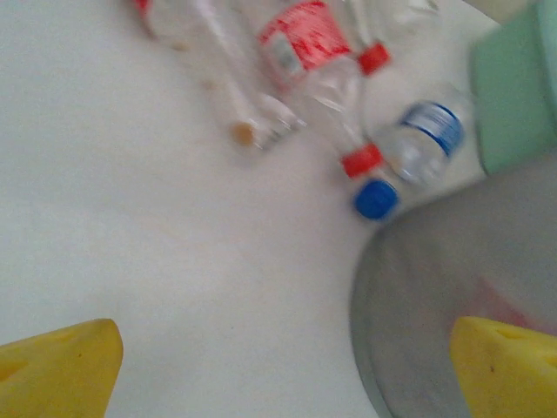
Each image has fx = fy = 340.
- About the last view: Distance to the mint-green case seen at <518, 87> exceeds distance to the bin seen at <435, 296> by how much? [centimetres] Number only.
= 16.5
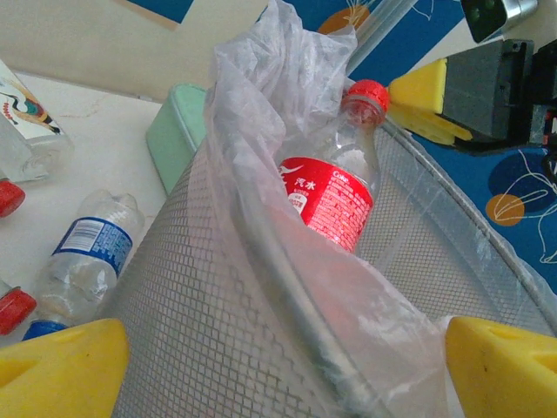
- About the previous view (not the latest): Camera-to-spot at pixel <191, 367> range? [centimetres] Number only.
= 20.1
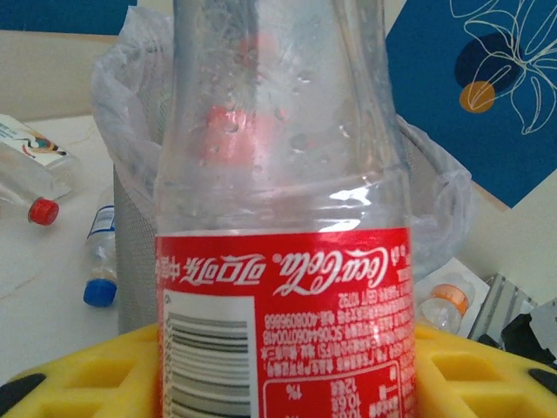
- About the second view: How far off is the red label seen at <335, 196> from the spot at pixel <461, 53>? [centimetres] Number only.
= 12.5
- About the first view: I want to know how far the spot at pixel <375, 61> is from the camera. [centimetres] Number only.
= 29.4
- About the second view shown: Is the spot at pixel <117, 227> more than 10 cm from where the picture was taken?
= yes
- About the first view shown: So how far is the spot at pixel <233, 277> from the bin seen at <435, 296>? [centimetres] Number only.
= 12.7
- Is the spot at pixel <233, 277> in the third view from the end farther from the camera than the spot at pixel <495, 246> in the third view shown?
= no
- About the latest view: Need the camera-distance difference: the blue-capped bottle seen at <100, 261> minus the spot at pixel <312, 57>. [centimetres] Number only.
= 32.0
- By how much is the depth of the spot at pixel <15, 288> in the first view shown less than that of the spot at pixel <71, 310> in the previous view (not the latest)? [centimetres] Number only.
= 10.0
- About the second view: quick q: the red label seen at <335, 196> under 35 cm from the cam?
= yes
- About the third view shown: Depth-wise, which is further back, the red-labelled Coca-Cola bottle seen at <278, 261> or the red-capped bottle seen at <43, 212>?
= red-capped bottle
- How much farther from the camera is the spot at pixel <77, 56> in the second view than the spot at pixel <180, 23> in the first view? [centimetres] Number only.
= 25.7
